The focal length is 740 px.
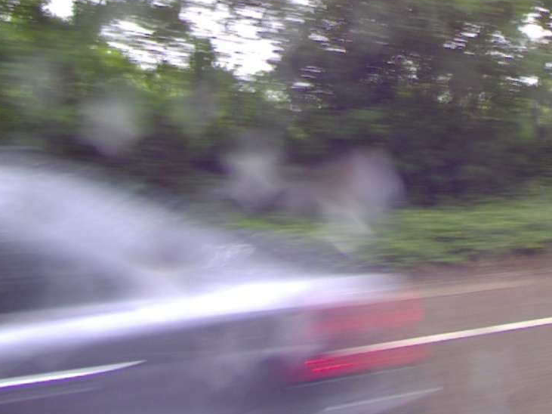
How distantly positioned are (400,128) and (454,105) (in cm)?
176

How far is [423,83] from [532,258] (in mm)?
3470

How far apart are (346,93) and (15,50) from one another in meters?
3.51

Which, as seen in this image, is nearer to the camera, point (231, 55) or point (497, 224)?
point (497, 224)

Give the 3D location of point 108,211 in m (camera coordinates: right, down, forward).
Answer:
(-0.51, 0.01, 2.32)

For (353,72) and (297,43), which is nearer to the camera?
(297,43)

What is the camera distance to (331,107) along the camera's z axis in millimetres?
9098

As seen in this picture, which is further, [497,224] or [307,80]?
[307,80]

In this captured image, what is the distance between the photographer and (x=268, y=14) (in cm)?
774

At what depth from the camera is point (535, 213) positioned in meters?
8.02

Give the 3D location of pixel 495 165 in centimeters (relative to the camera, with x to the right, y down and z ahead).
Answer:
(310, -55, 1028)

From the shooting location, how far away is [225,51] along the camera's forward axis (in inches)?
370

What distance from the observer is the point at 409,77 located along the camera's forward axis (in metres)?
8.98

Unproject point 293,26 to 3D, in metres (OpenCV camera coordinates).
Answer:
(0.21, -2.08, 8.74)

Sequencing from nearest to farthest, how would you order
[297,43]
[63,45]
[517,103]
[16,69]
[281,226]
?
[281,226] → [16,69] → [63,45] → [297,43] → [517,103]

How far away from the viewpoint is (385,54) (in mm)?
9132

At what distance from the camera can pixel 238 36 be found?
9.85 m

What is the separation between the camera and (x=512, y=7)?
269 inches

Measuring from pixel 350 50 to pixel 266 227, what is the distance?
22.2 ft

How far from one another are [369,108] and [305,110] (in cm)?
70

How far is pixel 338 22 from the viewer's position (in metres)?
9.40

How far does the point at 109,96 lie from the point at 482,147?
4475mm

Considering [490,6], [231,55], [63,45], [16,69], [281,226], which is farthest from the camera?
[231,55]
